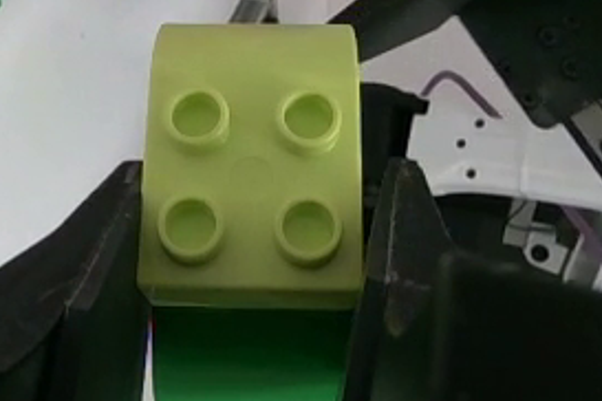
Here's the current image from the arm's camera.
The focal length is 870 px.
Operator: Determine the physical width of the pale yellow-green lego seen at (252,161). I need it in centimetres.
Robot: Around 3.1 centimetres across.
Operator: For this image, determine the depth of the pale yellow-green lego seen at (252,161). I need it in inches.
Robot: Maybe 4.9 inches.
